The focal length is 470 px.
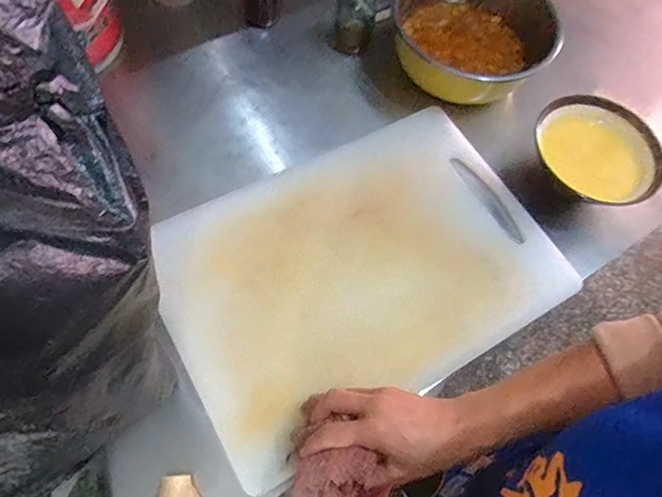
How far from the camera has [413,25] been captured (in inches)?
28.98

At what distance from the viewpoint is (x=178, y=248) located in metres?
0.568

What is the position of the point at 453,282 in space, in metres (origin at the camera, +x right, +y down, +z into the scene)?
(0.155, 0.043, 0.593)

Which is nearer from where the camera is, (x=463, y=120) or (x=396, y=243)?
(x=396, y=243)

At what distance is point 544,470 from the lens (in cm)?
27.3

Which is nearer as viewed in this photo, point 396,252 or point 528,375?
point 528,375

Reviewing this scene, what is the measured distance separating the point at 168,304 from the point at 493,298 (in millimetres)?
394

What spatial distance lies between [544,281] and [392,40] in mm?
425

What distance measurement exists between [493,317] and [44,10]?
52.4 centimetres

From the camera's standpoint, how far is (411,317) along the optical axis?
581mm

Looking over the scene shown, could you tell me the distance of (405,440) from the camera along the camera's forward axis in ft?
1.271

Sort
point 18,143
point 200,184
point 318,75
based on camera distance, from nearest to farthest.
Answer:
point 18,143
point 200,184
point 318,75

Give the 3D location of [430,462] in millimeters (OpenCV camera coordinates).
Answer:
(83, 178, 387)

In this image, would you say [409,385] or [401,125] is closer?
[409,385]

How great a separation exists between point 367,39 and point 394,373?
1.674 ft

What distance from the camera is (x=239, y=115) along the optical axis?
676mm

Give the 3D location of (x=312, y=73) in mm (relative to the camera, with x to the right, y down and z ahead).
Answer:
(-28, -268, 723)

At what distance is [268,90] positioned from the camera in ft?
2.306

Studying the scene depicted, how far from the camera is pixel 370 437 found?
392 mm

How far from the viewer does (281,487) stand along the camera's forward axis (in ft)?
1.532

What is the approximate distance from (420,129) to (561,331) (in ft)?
3.543

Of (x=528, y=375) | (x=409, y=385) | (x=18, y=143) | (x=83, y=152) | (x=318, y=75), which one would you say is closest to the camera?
(x=18, y=143)

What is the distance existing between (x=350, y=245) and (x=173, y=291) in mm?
221
